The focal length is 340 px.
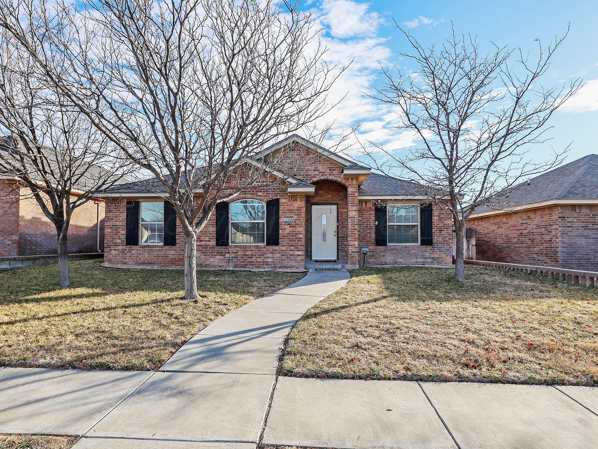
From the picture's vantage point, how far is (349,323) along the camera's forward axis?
5.57 metres

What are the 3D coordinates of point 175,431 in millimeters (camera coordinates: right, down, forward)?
(-979, 1633, 2669)

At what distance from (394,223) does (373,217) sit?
85 cm

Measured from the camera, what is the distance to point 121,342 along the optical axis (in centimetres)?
461

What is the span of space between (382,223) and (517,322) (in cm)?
784

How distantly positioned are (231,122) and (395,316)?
4622 millimetres

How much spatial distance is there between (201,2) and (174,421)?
629cm

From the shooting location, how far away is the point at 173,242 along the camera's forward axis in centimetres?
1234

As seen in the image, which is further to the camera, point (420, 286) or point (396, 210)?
point (396, 210)

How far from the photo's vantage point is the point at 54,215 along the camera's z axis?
804cm

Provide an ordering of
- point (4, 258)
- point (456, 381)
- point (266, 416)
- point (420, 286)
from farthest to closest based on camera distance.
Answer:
point (4, 258) → point (420, 286) → point (456, 381) → point (266, 416)

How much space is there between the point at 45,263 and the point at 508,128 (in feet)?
54.8

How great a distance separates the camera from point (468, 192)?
957cm

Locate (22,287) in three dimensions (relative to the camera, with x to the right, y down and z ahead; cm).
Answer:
(-685, 156, 828)

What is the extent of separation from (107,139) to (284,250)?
6277mm

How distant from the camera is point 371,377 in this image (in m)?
3.72

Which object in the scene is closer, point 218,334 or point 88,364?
point 88,364

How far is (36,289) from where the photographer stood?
797 cm

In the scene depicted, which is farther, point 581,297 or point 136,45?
point 581,297

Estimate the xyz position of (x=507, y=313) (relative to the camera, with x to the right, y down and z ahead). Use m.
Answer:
(3.87, 1.65, 6.41)

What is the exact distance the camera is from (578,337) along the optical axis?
199 inches

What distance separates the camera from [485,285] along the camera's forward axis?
30.2 ft

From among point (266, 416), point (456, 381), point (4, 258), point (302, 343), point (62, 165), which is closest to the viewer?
point (266, 416)
